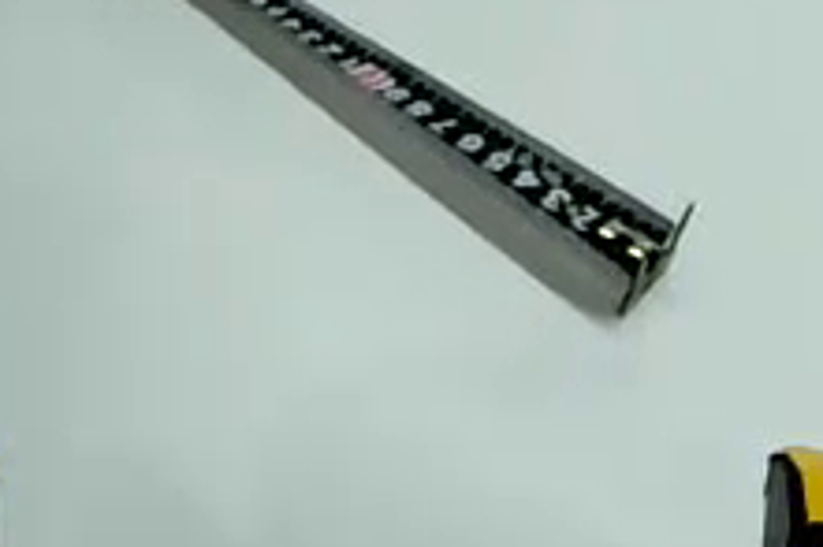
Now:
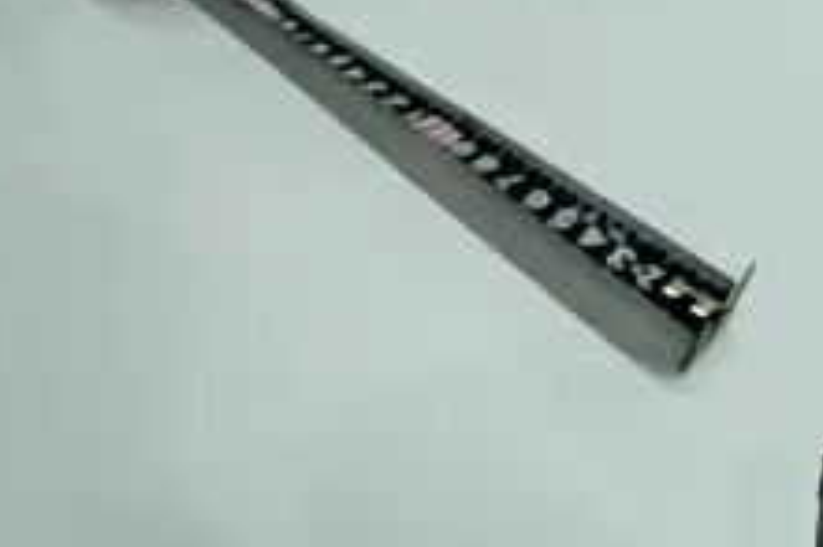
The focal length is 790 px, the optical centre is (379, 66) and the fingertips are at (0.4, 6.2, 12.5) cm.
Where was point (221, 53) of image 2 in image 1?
[164, 11]
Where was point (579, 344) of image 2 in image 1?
[519, 292]
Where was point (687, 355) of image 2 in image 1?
[624, 297]
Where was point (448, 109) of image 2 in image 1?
[383, 56]
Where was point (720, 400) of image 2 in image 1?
[661, 347]
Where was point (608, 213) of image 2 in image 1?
[543, 155]
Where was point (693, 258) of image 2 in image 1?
[629, 199]
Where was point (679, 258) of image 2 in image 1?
[615, 199]
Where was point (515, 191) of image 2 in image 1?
[450, 135]
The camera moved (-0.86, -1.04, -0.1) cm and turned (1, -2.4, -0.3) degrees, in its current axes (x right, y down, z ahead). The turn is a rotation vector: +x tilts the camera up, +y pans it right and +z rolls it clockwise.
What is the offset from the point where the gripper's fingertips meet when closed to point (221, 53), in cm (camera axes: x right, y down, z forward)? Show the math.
Same point in image 1: (164, 11)
Lens distortion: small
With the camera's turn undone = (164, 11) rotated by (-1, 2.4, 0.3) degrees = (200, 24)
Shift in y = 24 − 53 = -29 px
Pixels from centre = 24 − 66 = -42 px
Depth = (focal length × move down − pixels from centre × move ahead) / shift = (790 × (-1.04) − (-42) × (-0.1)) / (-29) = (-821.6 − 4.2) / (-29) = -825.8 / (-29) = 28.5 cm
Right of the camera = (x − centre x) × depth / focal length = (221 − 379) × 28.5 / 790 = -5.7 cm
Down from the camera = (y − centre y) × depth / focal length = (53 − 66) × 28.5 / 790 = -0.5 cm
Offset = (right, down, depth) − fingertips = (-5.7, -0.5, 28.5) − (0.4, 6.2, 12.5) = (-6.1, -6.7, 16.0) cm
Between the fingers? no
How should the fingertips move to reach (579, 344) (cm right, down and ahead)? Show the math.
Same point in image 1: (519, 292)
Lens distortion: too large to triangulate
Depth by eye ≈ 18.5 cm
Right of the camera ≈ 5.0 cm
Down from the camera ≈ 7.0 cm
Offset = (right, down, depth) − fingertips = (5.0, 7.0, 18.5) − (0.4, 6.2, 12.5) = (4.6, 0.8, 6.0) cm
Between the fingers? no
